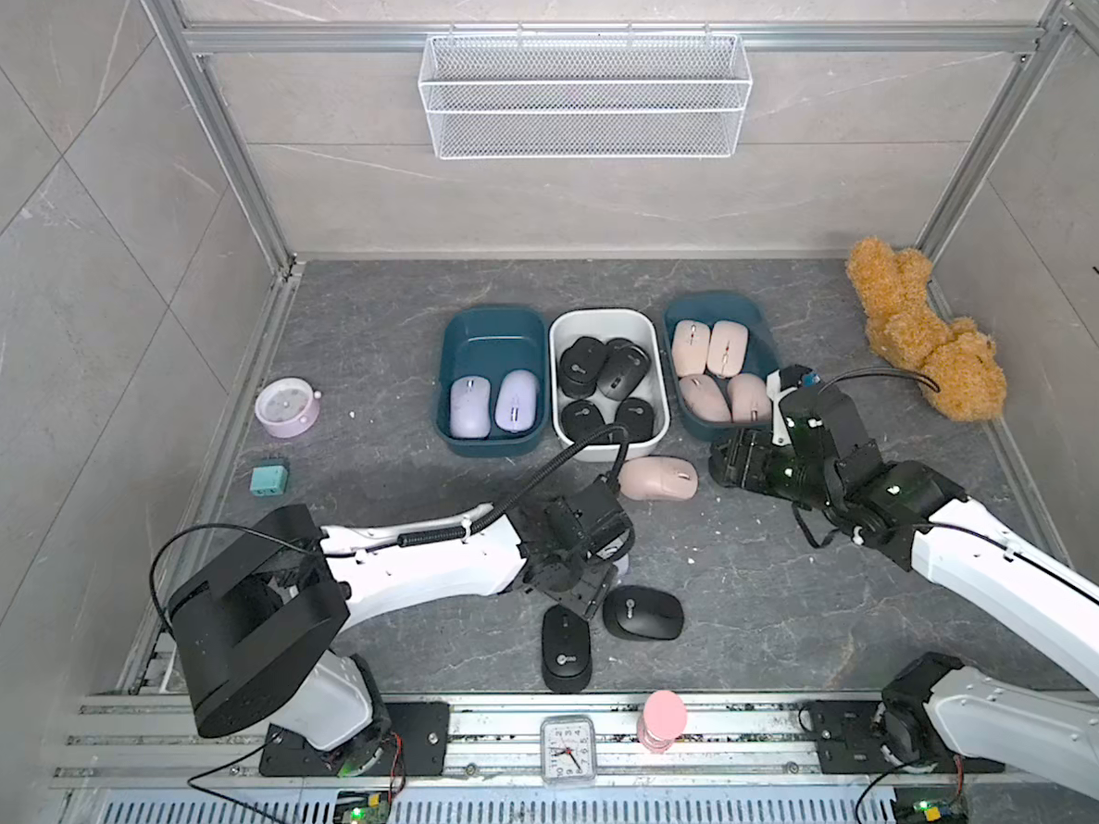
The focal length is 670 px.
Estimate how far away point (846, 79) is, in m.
1.001
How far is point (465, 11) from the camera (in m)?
0.920
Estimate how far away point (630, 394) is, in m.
1.019
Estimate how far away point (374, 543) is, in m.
0.494
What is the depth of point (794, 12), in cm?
92.9
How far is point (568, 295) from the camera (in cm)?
117.4
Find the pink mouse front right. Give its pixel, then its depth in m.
(699, 393), 1.004 m
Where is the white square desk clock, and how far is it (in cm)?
(569, 744), 73.3 cm
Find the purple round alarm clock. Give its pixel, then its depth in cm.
(288, 407), 100.4 cm
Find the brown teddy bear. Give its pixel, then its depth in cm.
(959, 368), 96.4 cm
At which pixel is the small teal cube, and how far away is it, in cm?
(264, 480), 93.5 cm
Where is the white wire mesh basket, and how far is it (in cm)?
(488, 104), 90.2 cm
